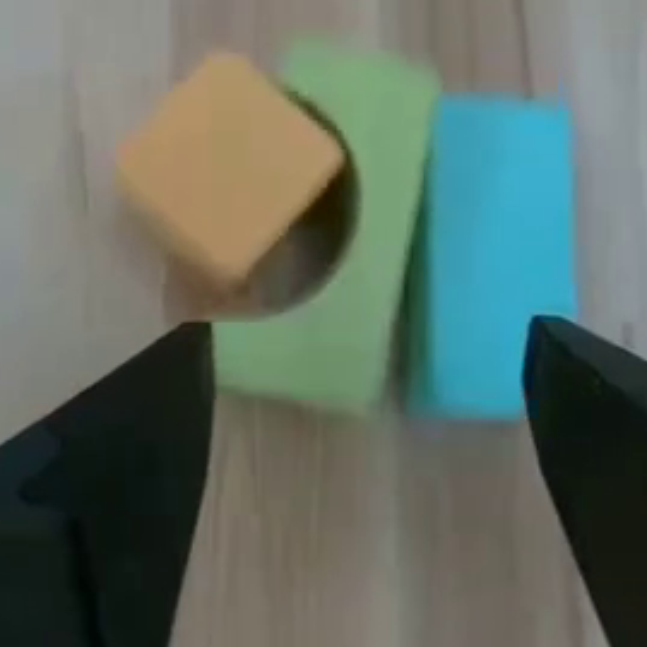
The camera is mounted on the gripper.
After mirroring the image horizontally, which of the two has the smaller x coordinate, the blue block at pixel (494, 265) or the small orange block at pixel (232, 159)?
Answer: The blue block
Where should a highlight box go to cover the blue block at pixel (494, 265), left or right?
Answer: Right
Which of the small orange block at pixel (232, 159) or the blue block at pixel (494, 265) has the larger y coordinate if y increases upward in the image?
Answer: The small orange block
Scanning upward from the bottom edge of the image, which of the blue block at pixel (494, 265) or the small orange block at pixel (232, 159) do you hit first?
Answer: The blue block
